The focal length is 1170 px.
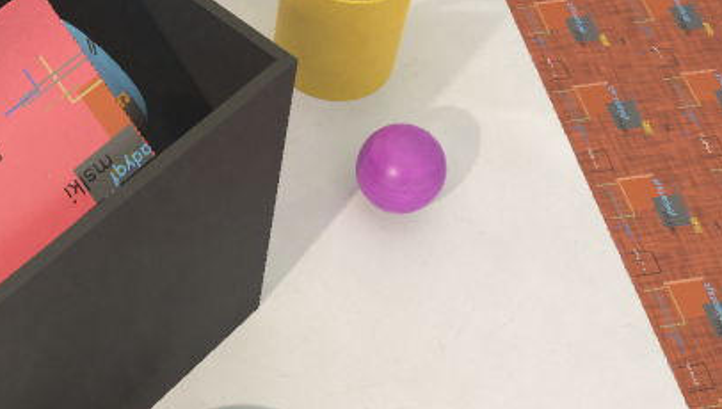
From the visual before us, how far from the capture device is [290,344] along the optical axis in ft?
2.268

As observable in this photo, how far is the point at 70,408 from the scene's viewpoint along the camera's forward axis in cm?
55.3

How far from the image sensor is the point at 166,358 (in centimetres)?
62.2

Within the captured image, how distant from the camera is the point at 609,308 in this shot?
2.429ft

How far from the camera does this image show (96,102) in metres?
0.506

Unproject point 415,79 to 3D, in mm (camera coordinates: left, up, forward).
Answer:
(-37, 87, 828)

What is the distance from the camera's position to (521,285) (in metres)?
0.741

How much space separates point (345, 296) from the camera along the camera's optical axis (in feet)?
2.351

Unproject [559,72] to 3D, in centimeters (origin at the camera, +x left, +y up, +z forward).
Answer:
(-30.7, 20.7, 189.8)

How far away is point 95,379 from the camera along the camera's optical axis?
0.558 metres
